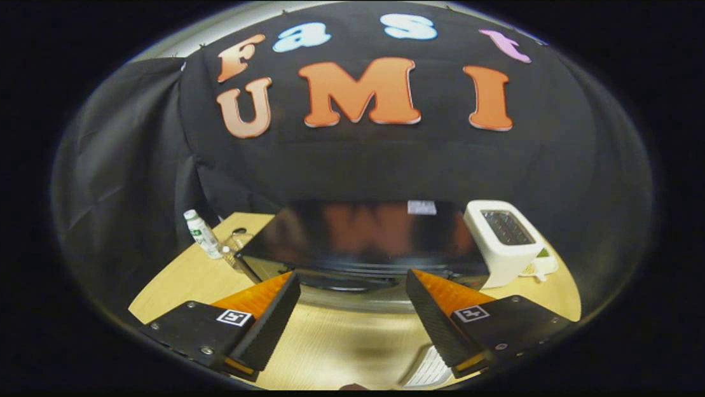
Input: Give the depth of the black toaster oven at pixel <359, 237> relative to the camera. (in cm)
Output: 35.3 cm
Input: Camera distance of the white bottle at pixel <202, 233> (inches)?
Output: 21.6 in
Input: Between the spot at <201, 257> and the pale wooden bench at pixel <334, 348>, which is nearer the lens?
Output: the pale wooden bench at pixel <334, 348>
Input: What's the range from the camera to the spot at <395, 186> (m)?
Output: 0.690 m
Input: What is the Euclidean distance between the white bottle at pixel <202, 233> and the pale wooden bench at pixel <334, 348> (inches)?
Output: 22.1 in
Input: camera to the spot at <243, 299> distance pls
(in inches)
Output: 3.7 in
